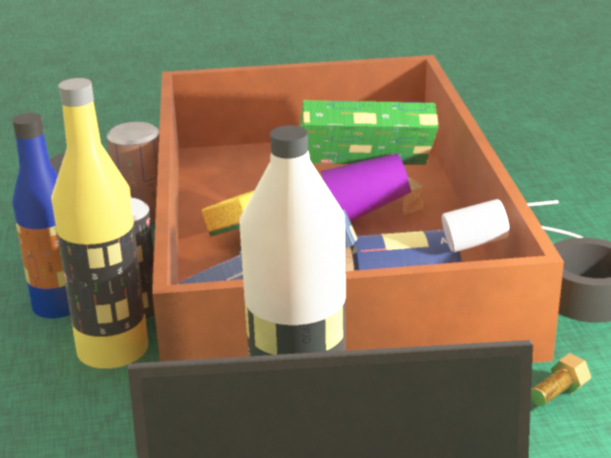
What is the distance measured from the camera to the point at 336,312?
2.908ft

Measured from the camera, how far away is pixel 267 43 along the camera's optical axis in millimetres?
1967

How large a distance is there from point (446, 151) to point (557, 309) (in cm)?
44.2

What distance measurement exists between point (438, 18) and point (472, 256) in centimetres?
93.4

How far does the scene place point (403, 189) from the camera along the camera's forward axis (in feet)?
4.254

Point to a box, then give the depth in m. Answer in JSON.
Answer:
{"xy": [368, 131], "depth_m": 1.279}

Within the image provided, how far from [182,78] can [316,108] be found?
0.301 m

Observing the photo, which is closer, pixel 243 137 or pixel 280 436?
pixel 280 436

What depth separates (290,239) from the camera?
833 millimetres

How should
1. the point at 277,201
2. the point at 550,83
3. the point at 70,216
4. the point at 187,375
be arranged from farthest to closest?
the point at 550,83, the point at 70,216, the point at 277,201, the point at 187,375

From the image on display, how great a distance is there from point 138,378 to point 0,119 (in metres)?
1.024

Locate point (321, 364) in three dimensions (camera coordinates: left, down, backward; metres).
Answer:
(-0.012, 0.101, -0.770)

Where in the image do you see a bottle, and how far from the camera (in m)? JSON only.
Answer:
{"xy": [96, 240], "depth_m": 1.009}

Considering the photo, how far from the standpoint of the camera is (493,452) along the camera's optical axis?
0.803 m

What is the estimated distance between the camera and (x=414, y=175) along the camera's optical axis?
1.453m

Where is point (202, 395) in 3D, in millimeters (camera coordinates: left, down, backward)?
(76, 124, -772)

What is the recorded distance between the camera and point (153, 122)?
164.8 cm

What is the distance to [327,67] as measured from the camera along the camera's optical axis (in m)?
1.514

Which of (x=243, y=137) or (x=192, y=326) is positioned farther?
(x=243, y=137)
